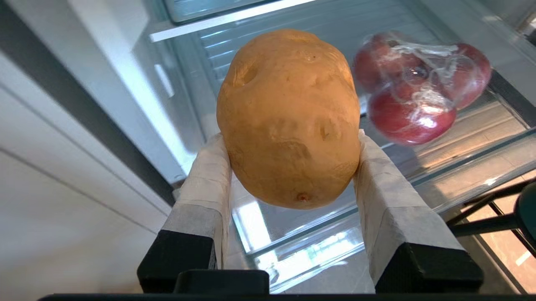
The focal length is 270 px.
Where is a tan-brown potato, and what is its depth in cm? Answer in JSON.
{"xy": [289, 117], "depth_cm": 9.3}
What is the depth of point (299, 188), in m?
0.100
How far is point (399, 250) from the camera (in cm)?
7.1
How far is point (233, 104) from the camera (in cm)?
10.1
